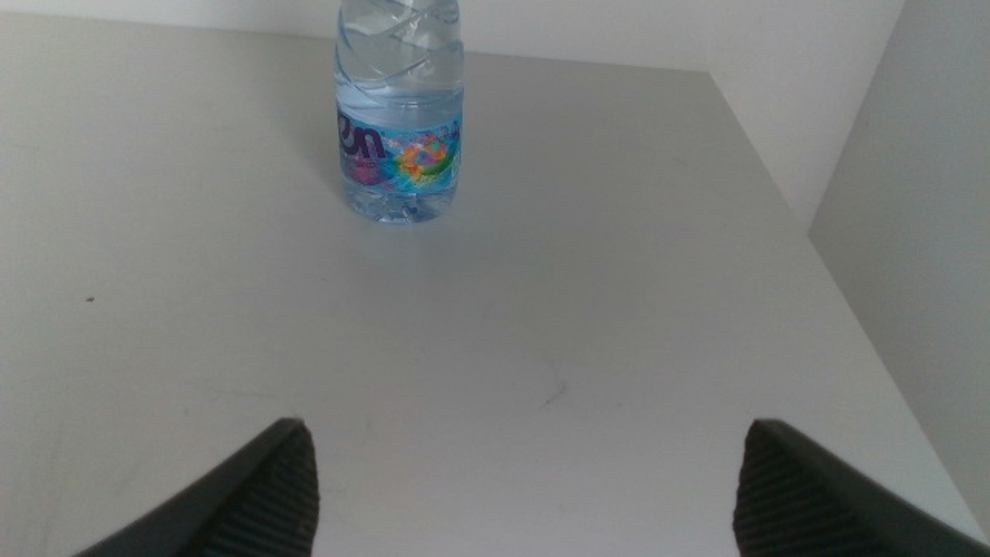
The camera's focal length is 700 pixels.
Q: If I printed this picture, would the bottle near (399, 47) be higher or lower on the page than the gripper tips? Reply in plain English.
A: The bottle near (399, 47) is higher in the picture.
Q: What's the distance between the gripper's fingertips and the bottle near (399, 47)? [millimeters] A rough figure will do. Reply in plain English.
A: Around 253mm, I'd say.
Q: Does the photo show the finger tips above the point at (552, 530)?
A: Yes.
